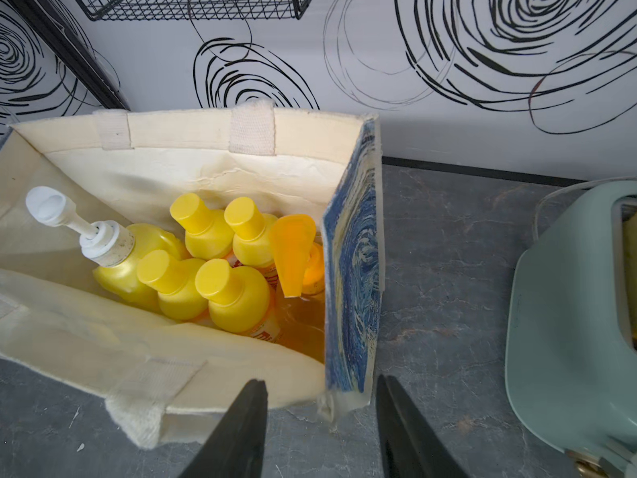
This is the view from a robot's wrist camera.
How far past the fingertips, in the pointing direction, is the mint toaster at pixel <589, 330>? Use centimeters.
9.7 centimeters
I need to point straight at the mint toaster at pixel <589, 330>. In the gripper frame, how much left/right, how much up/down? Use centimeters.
21.0 centimeters right and 6.9 centimeters down
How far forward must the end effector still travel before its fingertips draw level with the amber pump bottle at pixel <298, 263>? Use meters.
0.077 meters
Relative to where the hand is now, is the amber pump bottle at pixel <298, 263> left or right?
left
